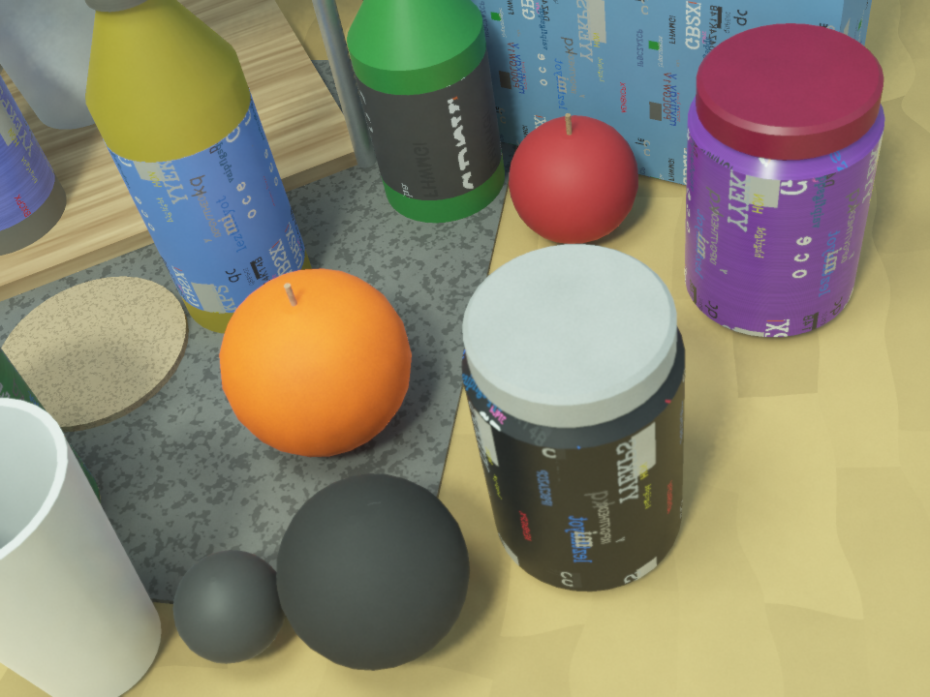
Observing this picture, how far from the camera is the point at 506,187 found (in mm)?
547

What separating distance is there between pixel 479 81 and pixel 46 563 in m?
0.280

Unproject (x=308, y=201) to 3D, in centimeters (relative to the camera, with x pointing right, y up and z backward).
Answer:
(-8.0, 7.5, -56.1)

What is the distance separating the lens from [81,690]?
385 millimetres

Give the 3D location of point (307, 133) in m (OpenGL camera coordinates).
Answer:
(-0.084, 0.115, -0.584)

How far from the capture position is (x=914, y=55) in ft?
1.882

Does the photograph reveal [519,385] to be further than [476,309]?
No

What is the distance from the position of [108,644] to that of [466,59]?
10.95 inches

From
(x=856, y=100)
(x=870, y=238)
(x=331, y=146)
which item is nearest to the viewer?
(x=856, y=100)

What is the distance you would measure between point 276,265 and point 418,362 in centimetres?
7.7

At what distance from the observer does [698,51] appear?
0.468 metres

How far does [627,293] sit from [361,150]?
263 millimetres

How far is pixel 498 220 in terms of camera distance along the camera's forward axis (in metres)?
0.533

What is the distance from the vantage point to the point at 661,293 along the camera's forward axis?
13.19 inches

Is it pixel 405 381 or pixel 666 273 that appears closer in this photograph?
pixel 405 381

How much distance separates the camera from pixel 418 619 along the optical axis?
1.153ft

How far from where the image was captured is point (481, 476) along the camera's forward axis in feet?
1.447

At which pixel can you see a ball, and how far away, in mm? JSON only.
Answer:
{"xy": [372, 571], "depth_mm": 346}
